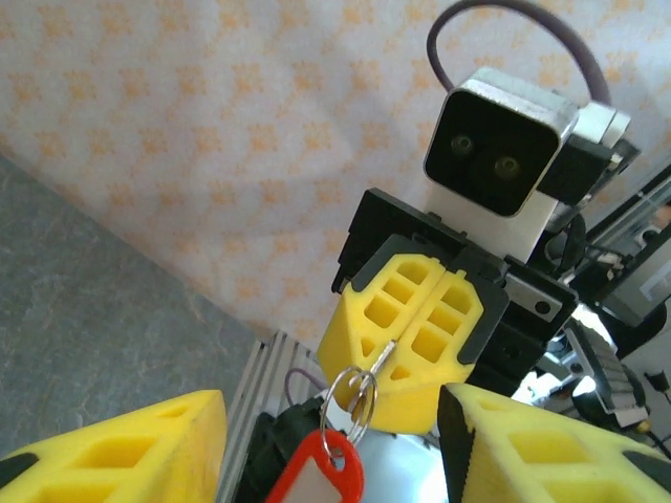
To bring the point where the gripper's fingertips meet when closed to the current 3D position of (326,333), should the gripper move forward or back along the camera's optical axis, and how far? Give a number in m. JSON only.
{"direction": "forward", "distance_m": 0.057}

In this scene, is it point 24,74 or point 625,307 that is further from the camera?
point 24,74

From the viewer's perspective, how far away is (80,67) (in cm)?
66.2

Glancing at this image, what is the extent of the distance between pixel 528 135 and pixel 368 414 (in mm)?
104

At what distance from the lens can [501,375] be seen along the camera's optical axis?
0.180 meters

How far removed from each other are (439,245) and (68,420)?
0.460 meters

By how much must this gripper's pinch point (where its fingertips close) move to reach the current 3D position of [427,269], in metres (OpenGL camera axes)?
(0.035, 0.028, -0.062)

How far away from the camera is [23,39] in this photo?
65.1 centimetres

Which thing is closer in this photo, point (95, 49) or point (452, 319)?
point (452, 319)

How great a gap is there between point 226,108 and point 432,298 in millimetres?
619

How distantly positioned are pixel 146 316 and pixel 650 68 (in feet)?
2.746

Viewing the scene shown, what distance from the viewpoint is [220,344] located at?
686mm

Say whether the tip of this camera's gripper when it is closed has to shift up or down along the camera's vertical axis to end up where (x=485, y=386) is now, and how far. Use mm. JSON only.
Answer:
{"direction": "down", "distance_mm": 25}

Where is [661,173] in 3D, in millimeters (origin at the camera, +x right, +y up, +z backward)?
(523, 125, -646)

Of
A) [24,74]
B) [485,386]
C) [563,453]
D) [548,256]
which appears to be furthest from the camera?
[24,74]

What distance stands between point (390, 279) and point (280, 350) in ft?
2.196

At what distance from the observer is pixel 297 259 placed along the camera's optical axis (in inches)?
30.29

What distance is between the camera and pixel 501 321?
180 mm

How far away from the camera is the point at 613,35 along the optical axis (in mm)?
591

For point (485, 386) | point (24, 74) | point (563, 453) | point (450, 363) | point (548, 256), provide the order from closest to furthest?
point (563, 453)
point (450, 363)
point (485, 386)
point (548, 256)
point (24, 74)

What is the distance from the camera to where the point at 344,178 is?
705mm

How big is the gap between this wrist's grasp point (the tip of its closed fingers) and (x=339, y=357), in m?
0.043

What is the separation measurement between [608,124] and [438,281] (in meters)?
0.085

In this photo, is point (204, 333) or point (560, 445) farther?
point (204, 333)

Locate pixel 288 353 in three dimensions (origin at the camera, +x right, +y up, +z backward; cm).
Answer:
(-8.0, -19.5, -79.4)

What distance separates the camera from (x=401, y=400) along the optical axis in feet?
0.409

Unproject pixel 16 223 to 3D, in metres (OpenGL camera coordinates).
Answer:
(-0.449, 0.041, -0.584)
